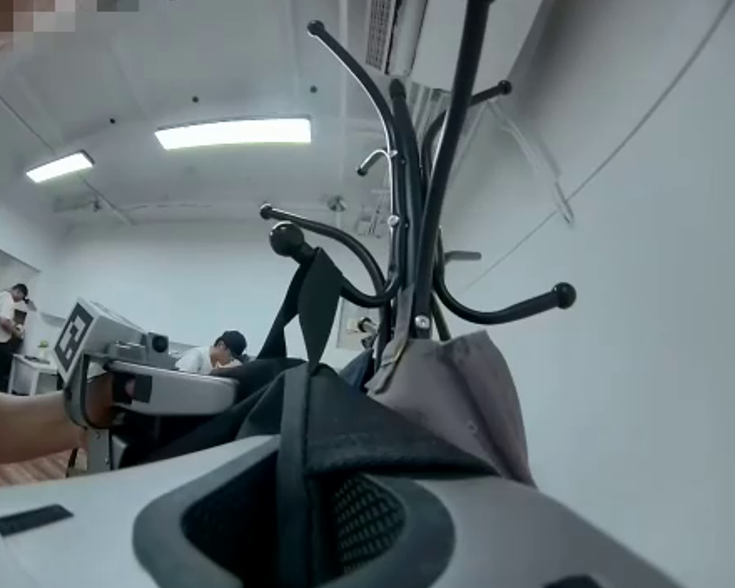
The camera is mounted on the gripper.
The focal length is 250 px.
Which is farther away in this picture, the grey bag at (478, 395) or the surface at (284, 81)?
the surface at (284, 81)

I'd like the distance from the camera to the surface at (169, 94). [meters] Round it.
1.42m

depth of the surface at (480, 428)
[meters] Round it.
0.12m

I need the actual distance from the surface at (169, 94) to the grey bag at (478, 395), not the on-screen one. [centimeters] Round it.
275cm

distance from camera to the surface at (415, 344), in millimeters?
181mm

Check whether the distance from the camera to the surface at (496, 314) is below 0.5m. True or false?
true

